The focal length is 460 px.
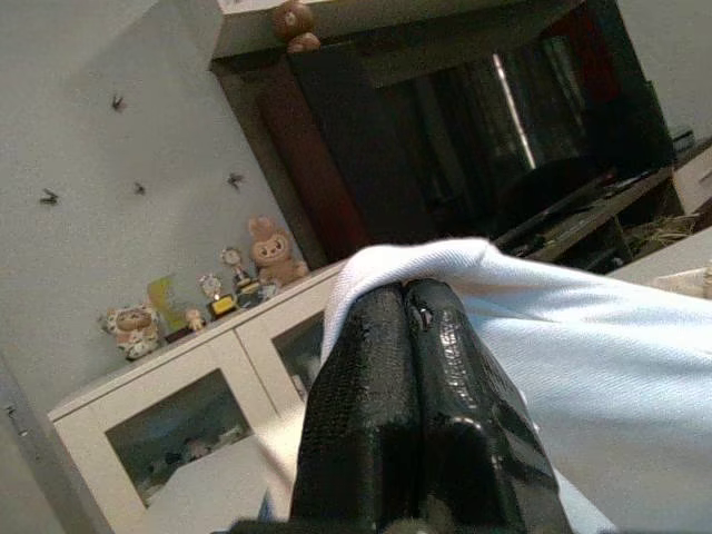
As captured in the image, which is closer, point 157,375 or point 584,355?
point 584,355

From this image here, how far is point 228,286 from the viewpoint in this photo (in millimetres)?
1340

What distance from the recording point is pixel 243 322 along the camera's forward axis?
102.1 centimetres

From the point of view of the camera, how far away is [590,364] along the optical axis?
0.336 ft

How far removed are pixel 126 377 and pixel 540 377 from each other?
37.97 inches

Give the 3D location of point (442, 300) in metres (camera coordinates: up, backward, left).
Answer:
(-0.006, -0.080, -0.014)

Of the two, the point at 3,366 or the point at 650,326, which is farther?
the point at 3,366

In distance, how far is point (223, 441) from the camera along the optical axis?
978 millimetres

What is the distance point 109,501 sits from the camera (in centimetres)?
85.3

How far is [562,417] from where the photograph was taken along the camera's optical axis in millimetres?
101

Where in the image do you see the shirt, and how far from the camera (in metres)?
(556, 335), 0.105 metres

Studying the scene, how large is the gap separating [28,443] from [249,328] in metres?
0.664

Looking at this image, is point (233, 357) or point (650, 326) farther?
point (233, 357)

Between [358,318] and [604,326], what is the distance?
65 mm

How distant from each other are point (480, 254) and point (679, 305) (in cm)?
5.5

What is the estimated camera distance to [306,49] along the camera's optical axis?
128.6cm

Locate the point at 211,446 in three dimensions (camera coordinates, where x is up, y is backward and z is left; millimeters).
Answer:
(-381, -966, 317)

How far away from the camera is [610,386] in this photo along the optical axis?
10.1 cm
